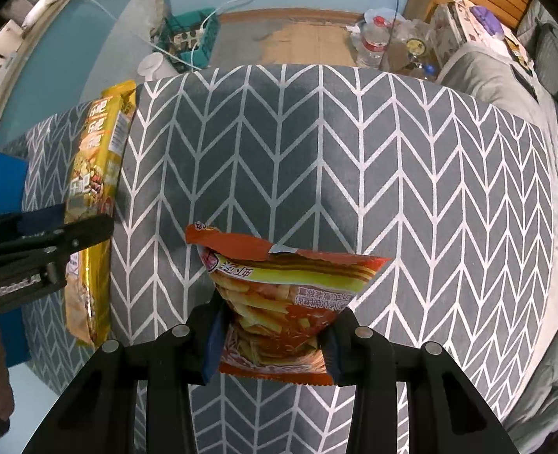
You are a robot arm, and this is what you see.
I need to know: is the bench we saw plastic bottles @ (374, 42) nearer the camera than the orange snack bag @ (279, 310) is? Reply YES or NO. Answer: NO
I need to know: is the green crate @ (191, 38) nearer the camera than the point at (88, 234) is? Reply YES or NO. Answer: NO
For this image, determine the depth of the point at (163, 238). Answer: Somewhere near 15 cm.
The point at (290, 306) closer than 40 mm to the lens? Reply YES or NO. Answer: NO
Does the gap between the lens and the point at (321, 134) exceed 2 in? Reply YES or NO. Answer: YES
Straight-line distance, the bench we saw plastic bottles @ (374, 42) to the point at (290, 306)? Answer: 96 cm
